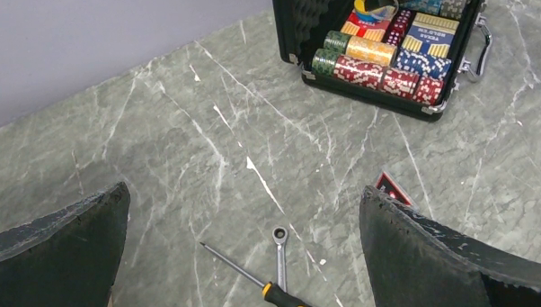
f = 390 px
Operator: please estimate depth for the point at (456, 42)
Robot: The point at (456, 42) appears at a camera distance of 57.3 centimetres.
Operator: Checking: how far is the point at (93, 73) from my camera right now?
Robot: The estimated depth of the point at (93, 73) from the camera is 64.4 centimetres.
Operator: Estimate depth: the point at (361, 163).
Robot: The range from the camera to the point at (361, 163) is 51.8 centimetres.
